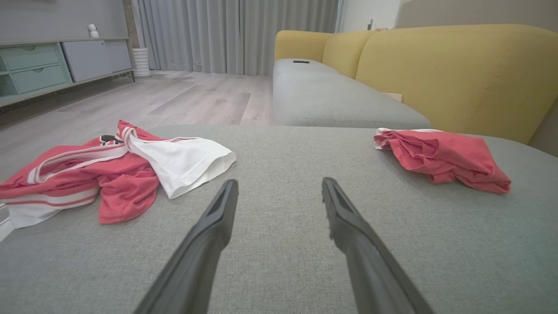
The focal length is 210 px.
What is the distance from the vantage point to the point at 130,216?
0.235m

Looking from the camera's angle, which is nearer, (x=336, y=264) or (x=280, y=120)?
(x=336, y=264)

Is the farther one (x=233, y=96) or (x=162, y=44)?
(x=162, y=44)

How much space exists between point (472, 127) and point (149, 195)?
954 mm

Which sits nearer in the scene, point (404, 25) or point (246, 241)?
point (246, 241)

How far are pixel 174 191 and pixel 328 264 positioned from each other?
0.657 ft

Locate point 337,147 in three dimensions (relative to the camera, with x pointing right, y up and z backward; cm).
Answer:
(11.1, 3.6, -40.4)

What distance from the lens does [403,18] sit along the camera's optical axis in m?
1.585

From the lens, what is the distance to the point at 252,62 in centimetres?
360.9

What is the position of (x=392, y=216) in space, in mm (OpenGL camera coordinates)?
(142, -62, -262)

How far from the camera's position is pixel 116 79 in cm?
273.6

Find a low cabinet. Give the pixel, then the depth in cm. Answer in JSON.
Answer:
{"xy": [47, 69], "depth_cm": 152.6}

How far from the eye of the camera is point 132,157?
293 mm

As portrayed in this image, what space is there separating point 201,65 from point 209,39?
1.425 feet

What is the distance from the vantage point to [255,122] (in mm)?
1624

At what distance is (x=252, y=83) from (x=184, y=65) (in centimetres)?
147.4

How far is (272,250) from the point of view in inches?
8.63

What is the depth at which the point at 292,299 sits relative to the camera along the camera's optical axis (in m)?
0.186
